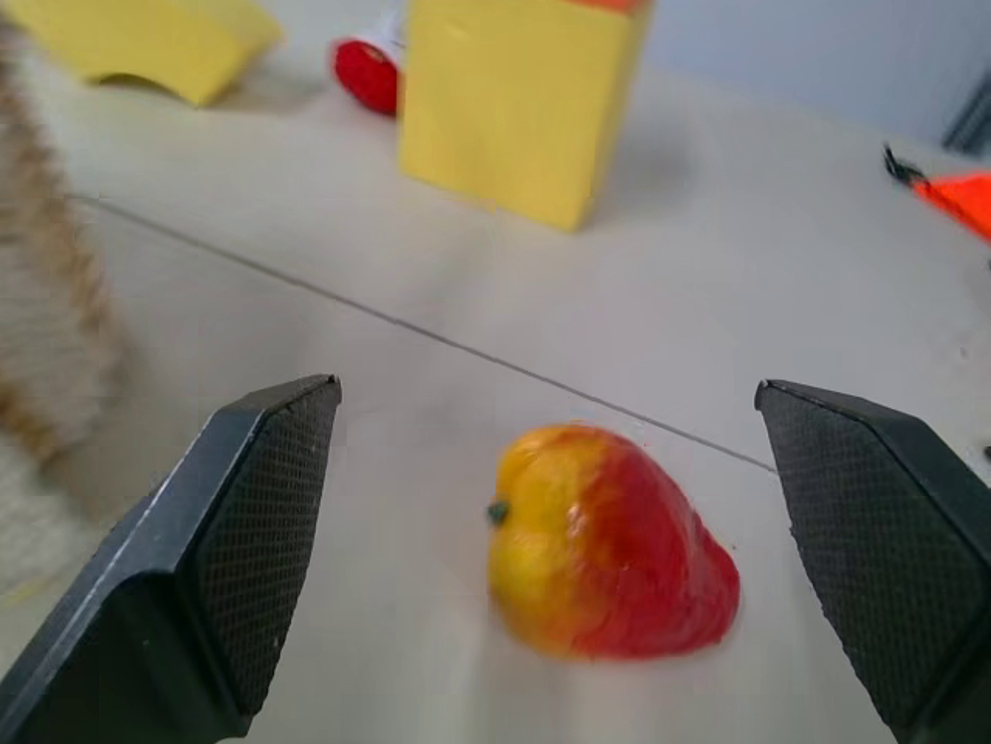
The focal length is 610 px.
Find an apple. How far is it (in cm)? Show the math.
Pixel: (607, 544)
Opposite edges: (613, 433), (613, 659)
Apparent size = 659 - 433 = 226 px
Actual size ≈ 5.5 cm
Depth = focal length · actual size / apparent size = 610 · 5.5 / 226 = 14.8 cm
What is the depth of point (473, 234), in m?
0.29
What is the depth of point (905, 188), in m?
0.45
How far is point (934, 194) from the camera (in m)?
0.42
